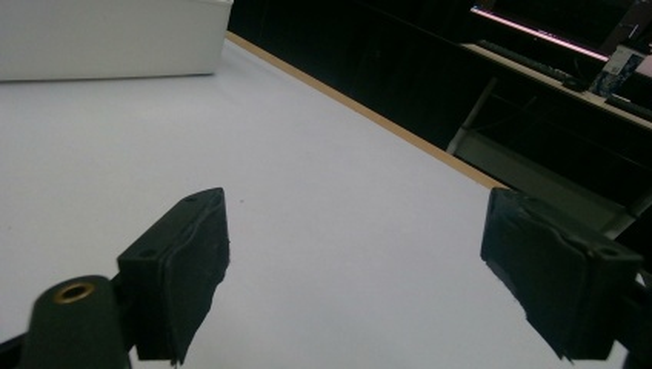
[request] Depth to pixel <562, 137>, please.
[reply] 1559 millimetres or so.
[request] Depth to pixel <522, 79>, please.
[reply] 996 millimetres or so.
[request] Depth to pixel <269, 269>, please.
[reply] 220 millimetres or so.
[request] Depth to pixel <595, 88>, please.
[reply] 1066 millimetres or so.
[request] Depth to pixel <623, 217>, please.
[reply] 1397 millimetres or so.
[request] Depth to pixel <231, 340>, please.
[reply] 175 millimetres or so.
